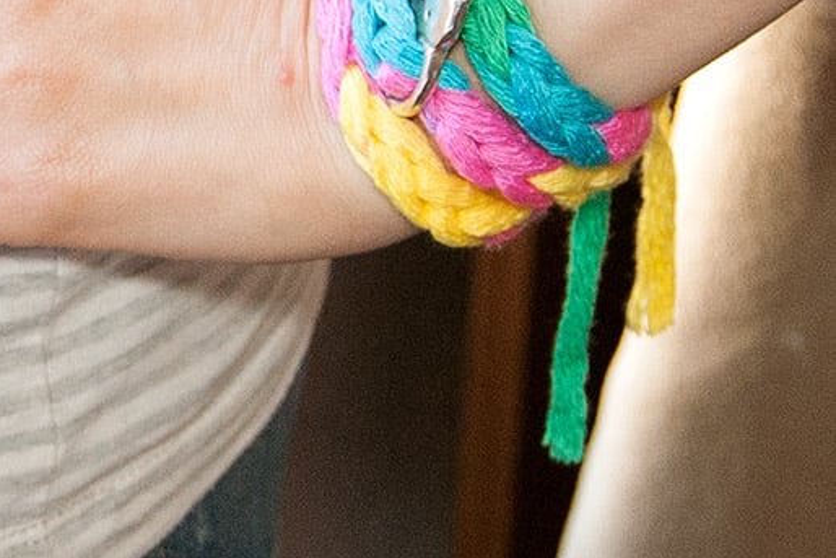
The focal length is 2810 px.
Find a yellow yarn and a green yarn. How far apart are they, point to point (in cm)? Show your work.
Yellow yarn: at (656, 230), depth: about 50.7 cm
Green yarn: at (578, 332), depth: about 50.9 cm
Gap in the image plane: about 2.3 cm
Depth gap = 50.9 - 50.7 = 0.2 cm
Distance = sqrt(gap in the image plane^2 + depth gap^2) = sqrt(2.3^2 + 0.2^2) = 2.3 cm
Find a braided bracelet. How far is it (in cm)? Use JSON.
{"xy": [496, 116], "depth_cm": 45.6}
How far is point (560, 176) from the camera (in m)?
0.462
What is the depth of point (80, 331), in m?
0.492
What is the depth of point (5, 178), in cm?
46.9
